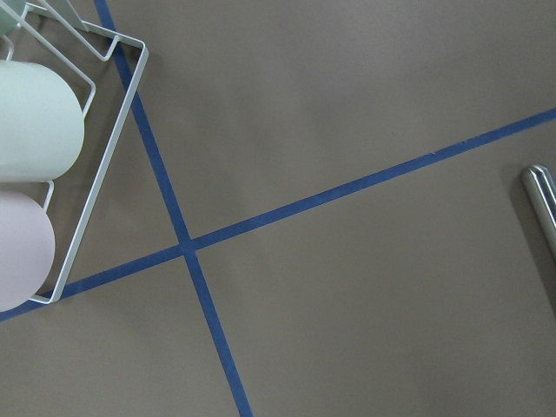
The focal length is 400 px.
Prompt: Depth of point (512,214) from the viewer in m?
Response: approx. 0.368 metres

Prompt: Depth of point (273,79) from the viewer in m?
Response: approx. 0.357 metres

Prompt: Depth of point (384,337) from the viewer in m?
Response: approx. 0.347 metres

